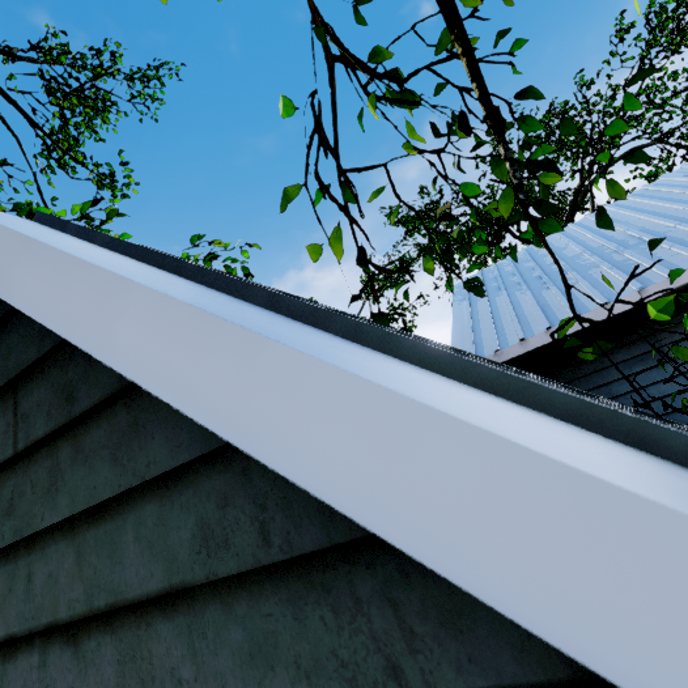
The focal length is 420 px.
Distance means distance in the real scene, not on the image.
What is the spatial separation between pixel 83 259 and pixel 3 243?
319 mm

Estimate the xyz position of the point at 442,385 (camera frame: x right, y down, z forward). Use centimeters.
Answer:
(15, 6, 66)

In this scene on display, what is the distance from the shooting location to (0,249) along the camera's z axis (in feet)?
2.92

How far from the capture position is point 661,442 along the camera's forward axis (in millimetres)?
662

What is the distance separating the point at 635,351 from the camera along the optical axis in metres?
7.20

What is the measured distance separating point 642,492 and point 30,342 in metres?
1.63

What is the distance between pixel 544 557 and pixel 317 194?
2.26 metres

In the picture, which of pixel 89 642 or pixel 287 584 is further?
pixel 89 642

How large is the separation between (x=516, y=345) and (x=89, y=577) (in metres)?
7.48

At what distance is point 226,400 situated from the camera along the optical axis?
21.2 inches

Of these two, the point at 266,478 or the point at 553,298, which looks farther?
the point at 553,298

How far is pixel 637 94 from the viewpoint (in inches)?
597

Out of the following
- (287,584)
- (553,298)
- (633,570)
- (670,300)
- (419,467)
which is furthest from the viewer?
(553,298)

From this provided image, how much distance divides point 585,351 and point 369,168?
1.77 metres

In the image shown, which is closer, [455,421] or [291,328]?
[455,421]

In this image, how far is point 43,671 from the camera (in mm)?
1161

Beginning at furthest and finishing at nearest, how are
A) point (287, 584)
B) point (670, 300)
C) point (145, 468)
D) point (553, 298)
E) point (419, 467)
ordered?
point (553, 298), point (670, 300), point (145, 468), point (287, 584), point (419, 467)

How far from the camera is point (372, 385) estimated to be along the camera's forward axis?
17.5 inches

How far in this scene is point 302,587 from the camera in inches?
31.9

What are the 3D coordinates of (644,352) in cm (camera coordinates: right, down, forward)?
(509, 13, 715)

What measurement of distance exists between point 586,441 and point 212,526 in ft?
2.46

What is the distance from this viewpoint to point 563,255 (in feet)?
33.7

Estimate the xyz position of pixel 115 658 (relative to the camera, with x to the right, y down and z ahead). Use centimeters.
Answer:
(-54, 74, 103)
